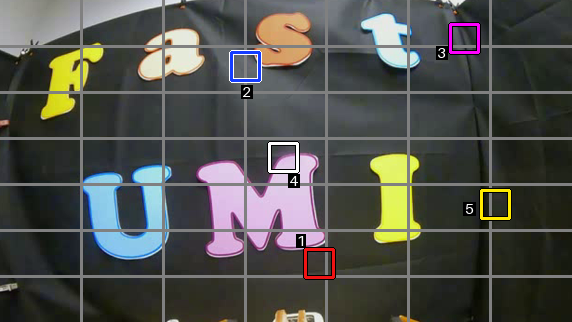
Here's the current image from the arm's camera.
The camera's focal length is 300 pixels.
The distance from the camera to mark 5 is 82.9 cm.
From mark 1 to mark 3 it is 116.4 cm.
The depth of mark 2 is 92.7 cm.
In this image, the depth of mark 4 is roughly 86.8 cm.
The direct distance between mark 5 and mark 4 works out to 71.4 cm.
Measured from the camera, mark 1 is 80.8 cm away.
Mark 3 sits 102.7 cm from the camera.
